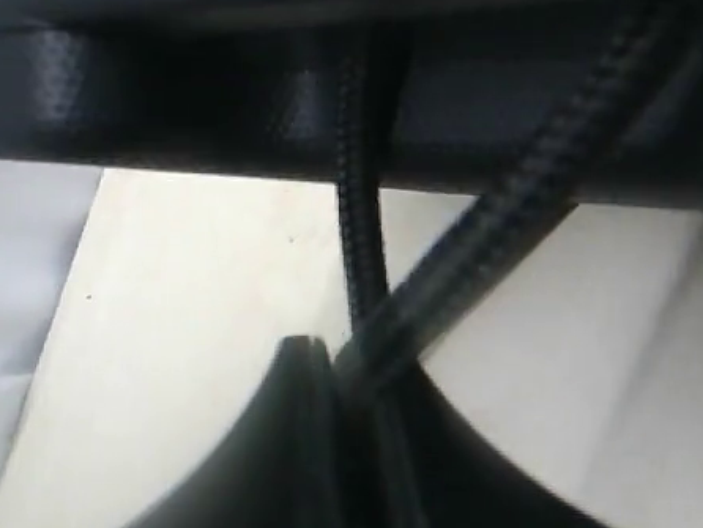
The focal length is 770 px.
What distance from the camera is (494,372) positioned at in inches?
11.57

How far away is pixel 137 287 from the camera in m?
0.42

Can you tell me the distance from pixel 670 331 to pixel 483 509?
208mm

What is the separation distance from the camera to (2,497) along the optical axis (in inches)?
18.49

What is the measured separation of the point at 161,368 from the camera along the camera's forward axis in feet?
1.32

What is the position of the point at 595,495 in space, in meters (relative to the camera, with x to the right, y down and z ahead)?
(0.082, 0.078, 0.269)

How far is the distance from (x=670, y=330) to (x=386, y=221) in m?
0.12

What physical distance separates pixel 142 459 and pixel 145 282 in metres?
0.09

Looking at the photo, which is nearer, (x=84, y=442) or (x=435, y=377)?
(x=435, y=377)

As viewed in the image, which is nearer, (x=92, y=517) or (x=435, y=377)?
(x=435, y=377)

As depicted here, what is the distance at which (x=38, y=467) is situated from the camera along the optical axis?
45.3 cm

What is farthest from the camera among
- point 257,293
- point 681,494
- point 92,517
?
point 92,517

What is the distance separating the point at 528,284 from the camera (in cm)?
28.8

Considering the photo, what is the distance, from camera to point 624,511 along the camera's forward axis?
26.3 centimetres

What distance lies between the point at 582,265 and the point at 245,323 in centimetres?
16.5

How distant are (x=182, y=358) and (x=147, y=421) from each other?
1.58 inches

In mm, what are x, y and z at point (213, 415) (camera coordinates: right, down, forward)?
(-66, 73, 378)

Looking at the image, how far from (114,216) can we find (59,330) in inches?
3.02

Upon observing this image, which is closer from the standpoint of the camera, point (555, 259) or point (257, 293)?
point (555, 259)

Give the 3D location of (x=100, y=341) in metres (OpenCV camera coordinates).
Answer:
(-0.140, 0.043, 0.433)

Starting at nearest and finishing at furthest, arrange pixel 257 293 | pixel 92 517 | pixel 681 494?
1. pixel 681 494
2. pixel 257 293
3. pixel 92 517

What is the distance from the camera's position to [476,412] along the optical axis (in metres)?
0.30

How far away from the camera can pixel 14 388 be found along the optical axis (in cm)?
45.8
